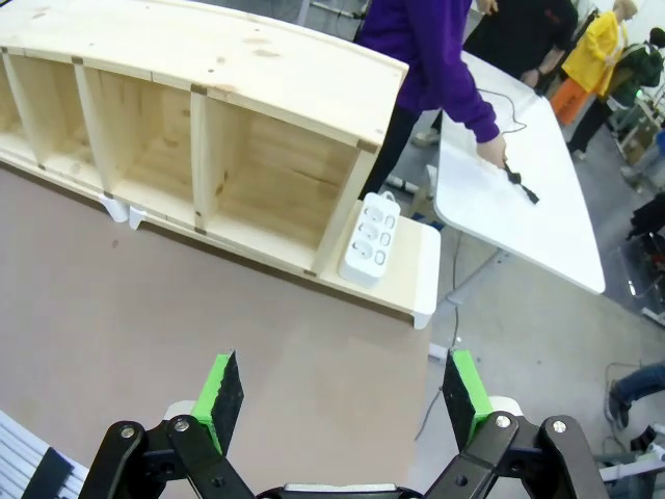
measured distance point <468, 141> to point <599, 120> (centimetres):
321.2
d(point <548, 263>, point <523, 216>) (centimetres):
15.7
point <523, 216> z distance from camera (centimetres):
97.5
